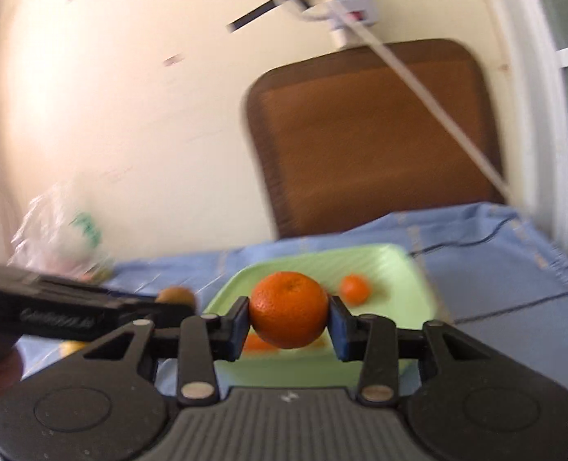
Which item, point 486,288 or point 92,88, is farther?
point 92,88

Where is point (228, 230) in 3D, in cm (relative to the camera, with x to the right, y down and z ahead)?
(-10.0, 0.0, 54.6)

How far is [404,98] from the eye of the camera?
0.385m

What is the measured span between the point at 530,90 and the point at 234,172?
0.504 meters

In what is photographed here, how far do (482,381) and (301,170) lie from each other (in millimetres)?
426

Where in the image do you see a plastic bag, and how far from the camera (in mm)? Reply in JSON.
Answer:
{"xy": [65, 235], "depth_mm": 577}

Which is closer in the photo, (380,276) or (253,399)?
(253,399)

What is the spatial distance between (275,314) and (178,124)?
18.95 inches

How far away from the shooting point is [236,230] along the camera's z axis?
0.542 m

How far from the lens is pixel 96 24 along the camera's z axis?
46.8cm

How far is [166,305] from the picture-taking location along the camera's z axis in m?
0.152

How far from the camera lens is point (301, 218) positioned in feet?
1.589

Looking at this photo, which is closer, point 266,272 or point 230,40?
point 266,272

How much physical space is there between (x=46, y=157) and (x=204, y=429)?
0.872 m

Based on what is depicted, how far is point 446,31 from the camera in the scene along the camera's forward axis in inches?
13.77

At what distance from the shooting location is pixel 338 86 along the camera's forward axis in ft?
1.308

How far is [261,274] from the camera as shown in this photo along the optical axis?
0.340 meters

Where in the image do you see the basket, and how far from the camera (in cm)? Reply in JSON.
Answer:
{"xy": [392, 263], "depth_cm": 28.6}

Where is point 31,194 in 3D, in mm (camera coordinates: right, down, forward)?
(-748, -107, 672)
